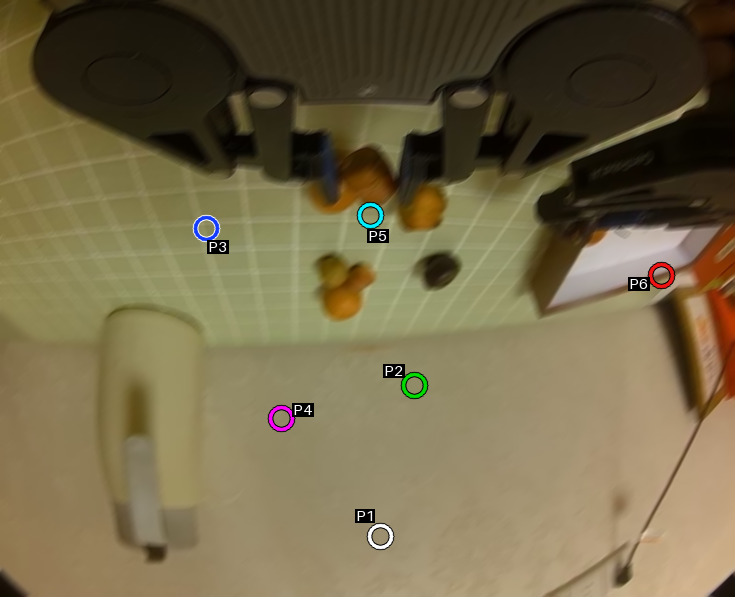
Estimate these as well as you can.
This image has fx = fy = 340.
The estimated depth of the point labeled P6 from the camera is 0.38m.
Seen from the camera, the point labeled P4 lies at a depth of 0.42m.
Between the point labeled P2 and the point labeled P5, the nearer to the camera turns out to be the point labeled P5.
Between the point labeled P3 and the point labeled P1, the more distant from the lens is the point labeled P1.
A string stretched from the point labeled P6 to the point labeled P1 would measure 0.55m.
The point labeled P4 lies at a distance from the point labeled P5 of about 0.30m.
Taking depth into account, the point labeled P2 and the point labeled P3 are 0.36m apart.
